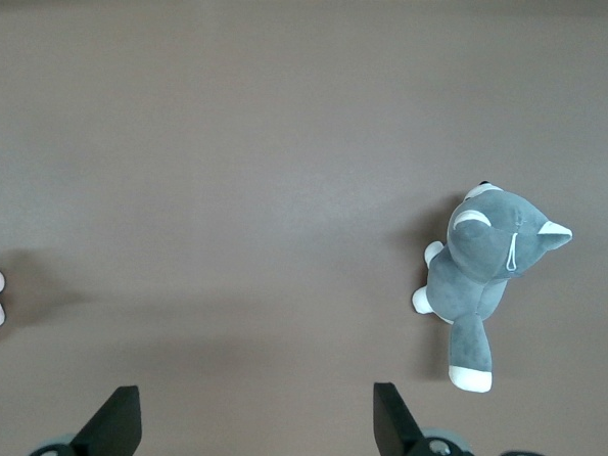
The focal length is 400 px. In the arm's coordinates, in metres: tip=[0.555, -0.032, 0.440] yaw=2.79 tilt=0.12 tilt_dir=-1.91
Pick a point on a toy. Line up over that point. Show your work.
Toy: at (498, 234)
Spot straight below the gripper: (274, 286)
Error right in the image ≈ 0.267 m
Error up in the image ≈ 0.073 m
Image right, in the arm's axes = (cos(yaw), sin(yaw)) = (cos(2.79), sin(2.79)) = (-0.939, 0.344)
Image up, in the arm's axes = (-sin(yaw), cos(yaw)) = (-0.344, -0.939)
Move = error right × image right + error up × image up = 0.267 × (-0.939, 0.344) + 0.073 × (-0.344, -0.939) = (-0.276, 0.023) m
New position = tip + move = (0.555, -0.032) + (-0.276, 0.023) = (0.279, -0.009) m
Length of the move = √((-0.276)² + 0.023²) = 0.277 m
Lined up already (within 0.02 m)? 0.277 ≥ 0.02, so no
